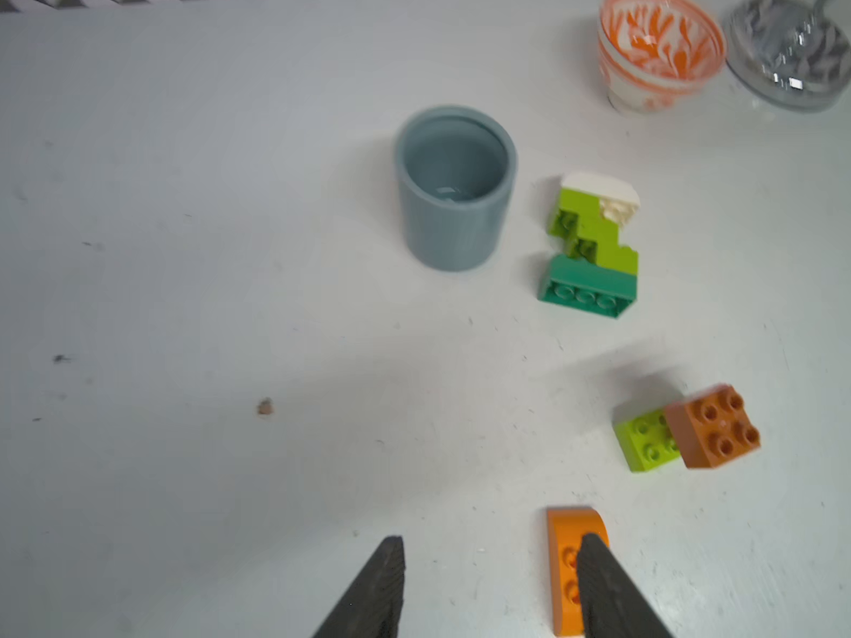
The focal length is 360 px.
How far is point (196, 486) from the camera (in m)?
0.213
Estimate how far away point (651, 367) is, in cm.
27.0
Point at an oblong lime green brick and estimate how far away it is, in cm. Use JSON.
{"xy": [648, 445], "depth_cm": 23.2}
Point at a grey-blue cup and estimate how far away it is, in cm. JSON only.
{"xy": [454, 149], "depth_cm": 24.9}
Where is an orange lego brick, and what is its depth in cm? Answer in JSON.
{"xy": [717, 434], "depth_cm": 18.1}
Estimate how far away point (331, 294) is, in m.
0.262
